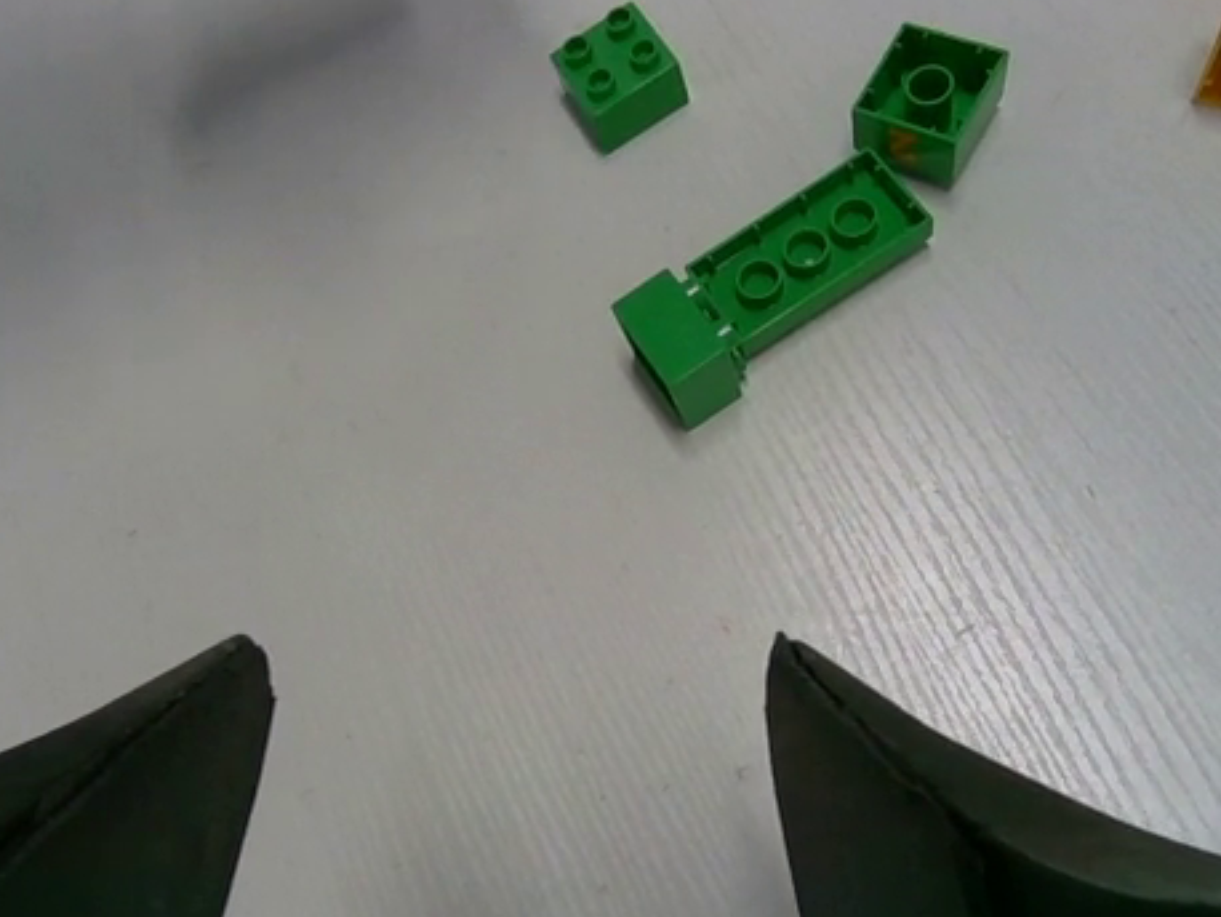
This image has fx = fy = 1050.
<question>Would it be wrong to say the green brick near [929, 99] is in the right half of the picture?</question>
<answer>no</answer>
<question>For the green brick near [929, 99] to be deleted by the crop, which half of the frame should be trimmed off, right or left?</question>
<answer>right</answer>
